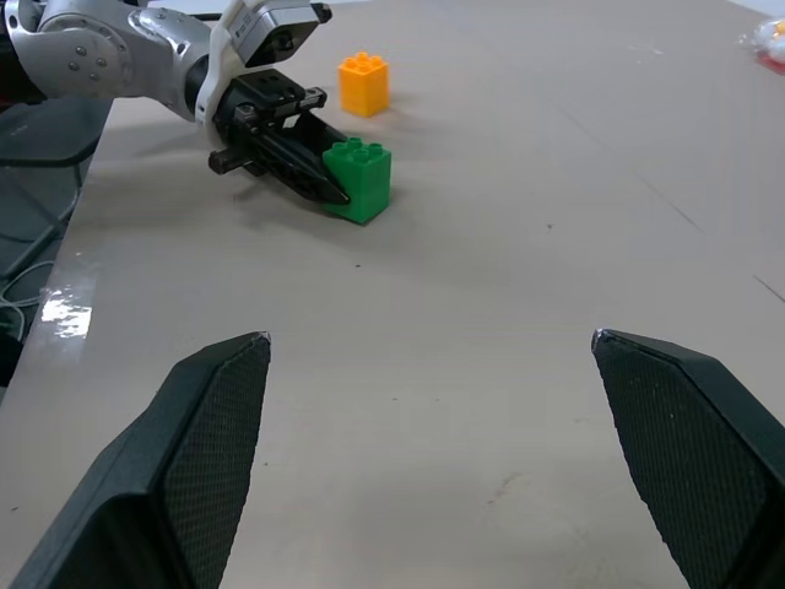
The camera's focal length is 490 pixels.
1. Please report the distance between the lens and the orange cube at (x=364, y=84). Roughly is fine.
0.39 meters.
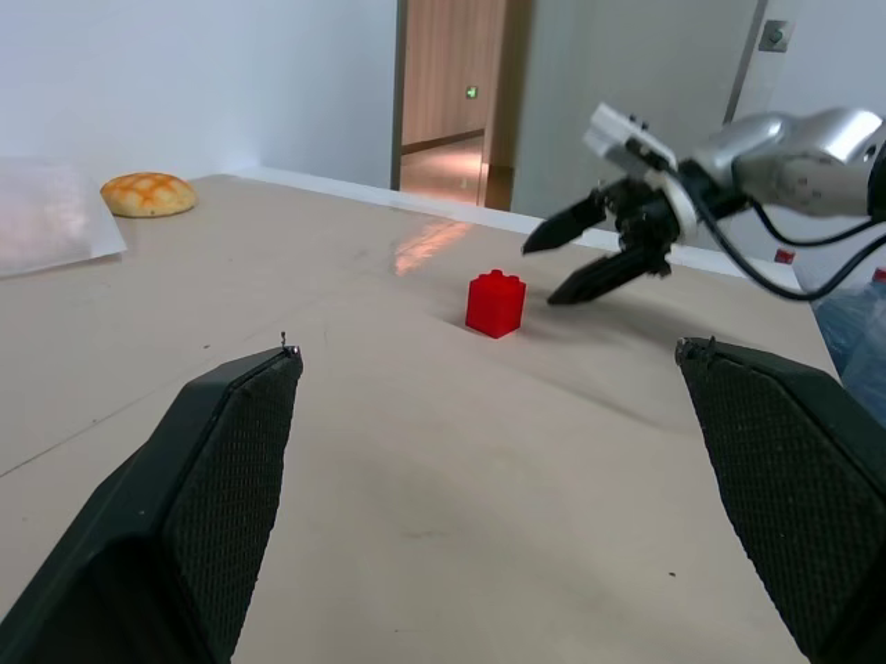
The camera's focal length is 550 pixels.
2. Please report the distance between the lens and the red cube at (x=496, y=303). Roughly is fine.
0.40 meters.
